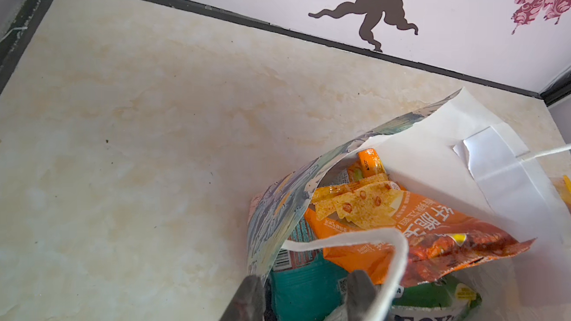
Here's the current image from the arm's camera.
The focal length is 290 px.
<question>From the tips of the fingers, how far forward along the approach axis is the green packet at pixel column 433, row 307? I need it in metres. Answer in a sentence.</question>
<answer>Projected onto the approach axis, the distance from the fingertips to the green packet at pixel column 433, row 307 comes to 0.073 metres.</answer>
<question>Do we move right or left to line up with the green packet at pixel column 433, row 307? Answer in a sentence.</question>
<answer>Relative to the gripper, the green packet at pixel column 433, row 307 is on the right.</answer>
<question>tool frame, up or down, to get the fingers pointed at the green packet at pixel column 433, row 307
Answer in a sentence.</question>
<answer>To aim directly at the green packet at pixel column 433, row 307, the end effector must shift, in its own frame, down.</answer>
